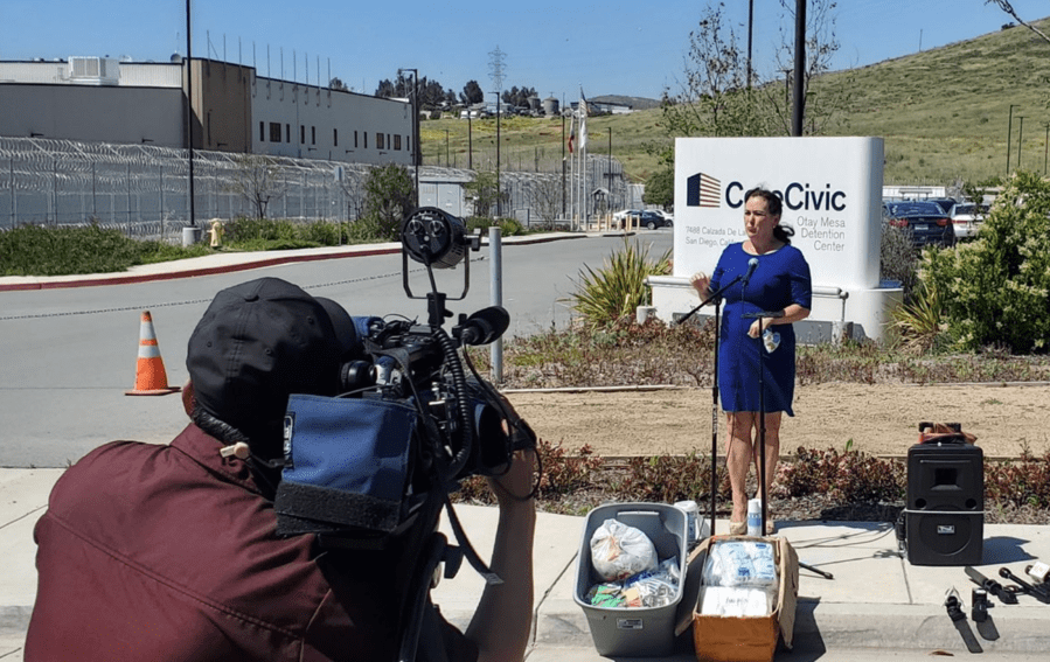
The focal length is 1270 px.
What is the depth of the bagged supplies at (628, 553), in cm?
554.3
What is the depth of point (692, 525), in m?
5.812
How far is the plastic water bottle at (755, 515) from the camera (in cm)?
590.6
